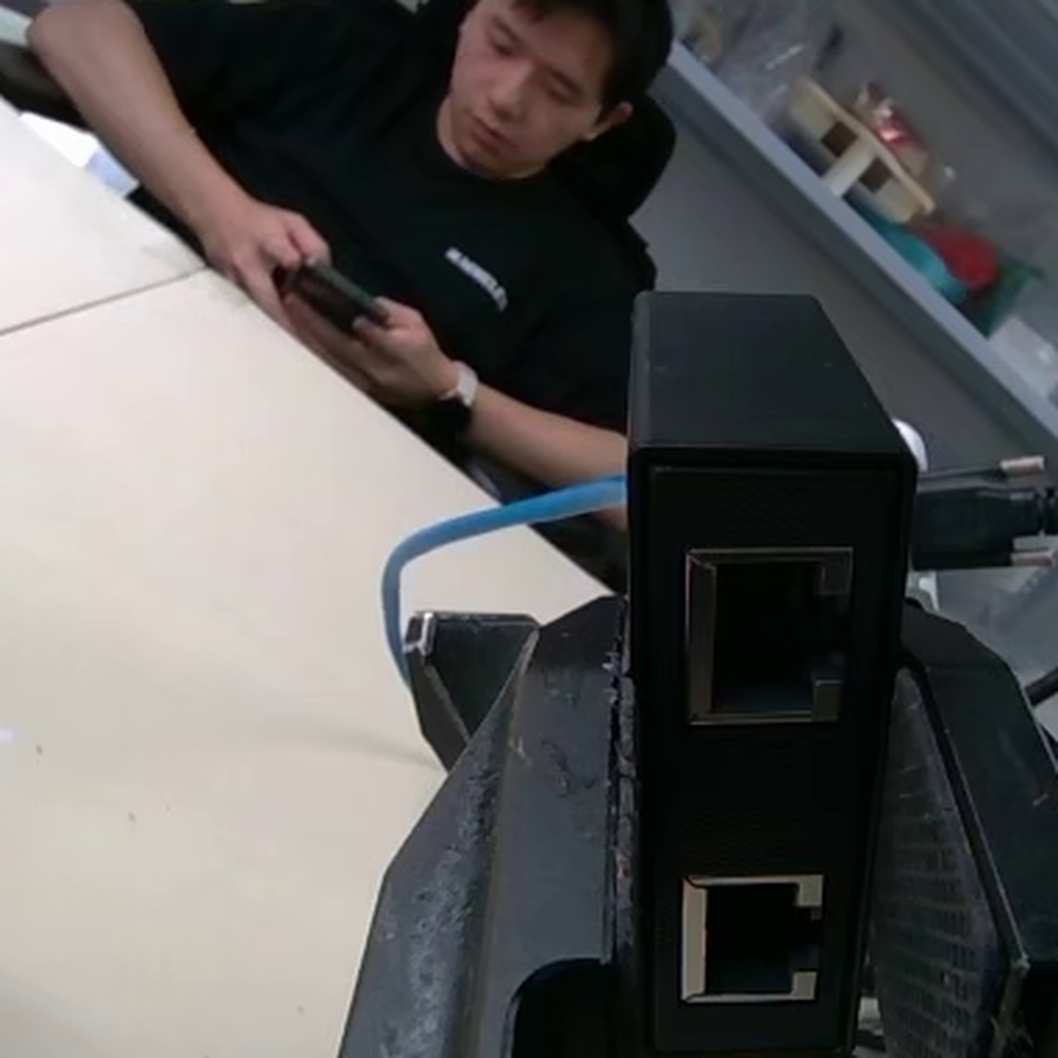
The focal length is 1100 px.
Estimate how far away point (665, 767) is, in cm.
8.3
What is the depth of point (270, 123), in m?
1.003
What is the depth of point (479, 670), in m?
0.146
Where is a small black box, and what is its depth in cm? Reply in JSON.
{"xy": [773, 473], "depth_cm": 7.6}
